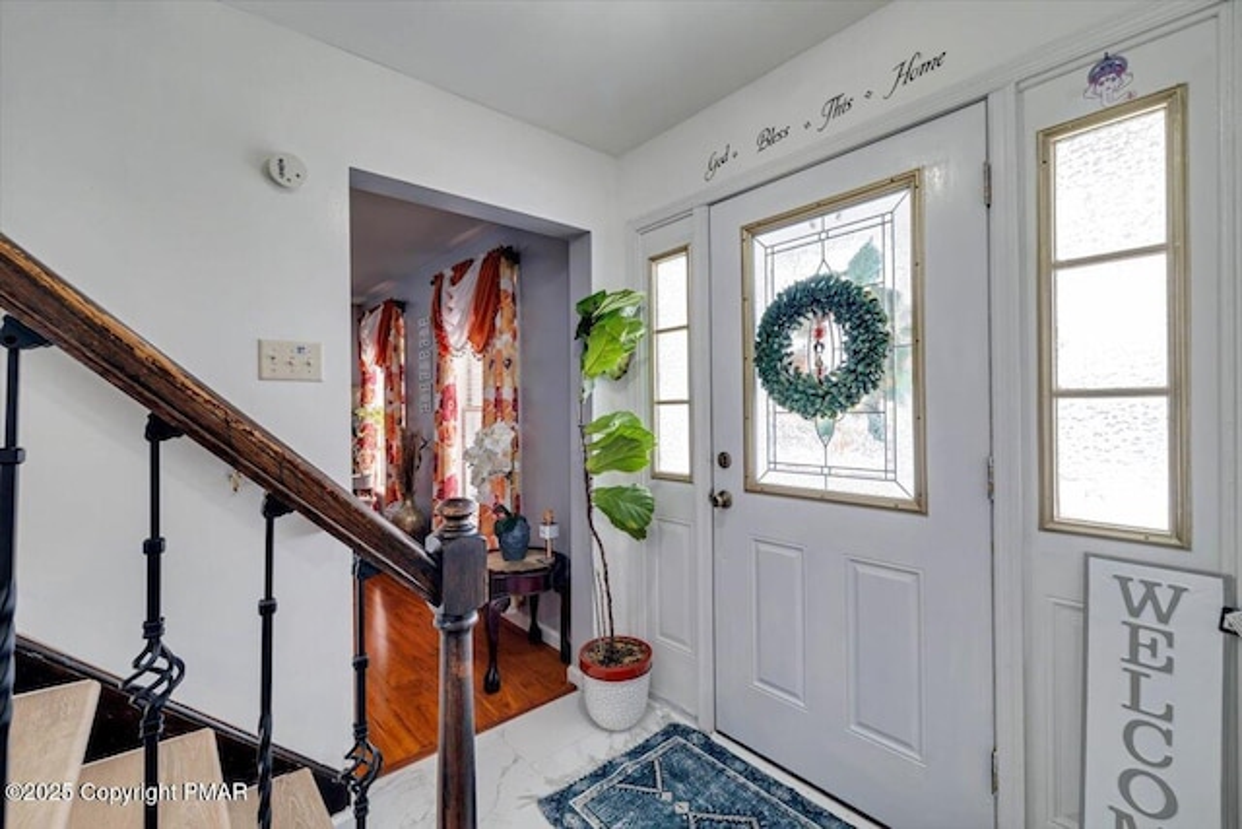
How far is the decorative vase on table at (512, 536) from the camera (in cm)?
268.6
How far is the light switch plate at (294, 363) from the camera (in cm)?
165.5
